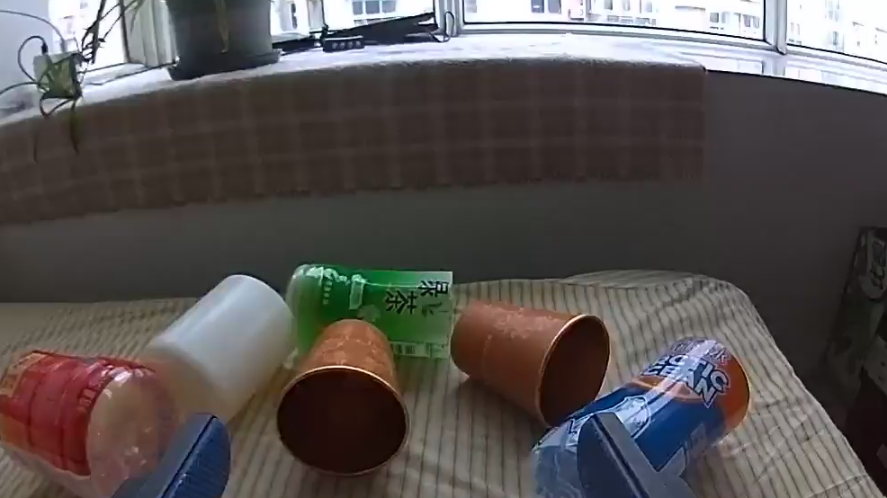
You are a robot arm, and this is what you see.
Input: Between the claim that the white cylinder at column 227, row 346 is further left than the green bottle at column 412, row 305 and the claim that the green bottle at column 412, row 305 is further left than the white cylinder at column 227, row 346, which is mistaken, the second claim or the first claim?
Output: the second claim
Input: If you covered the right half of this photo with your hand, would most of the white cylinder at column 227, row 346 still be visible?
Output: yes
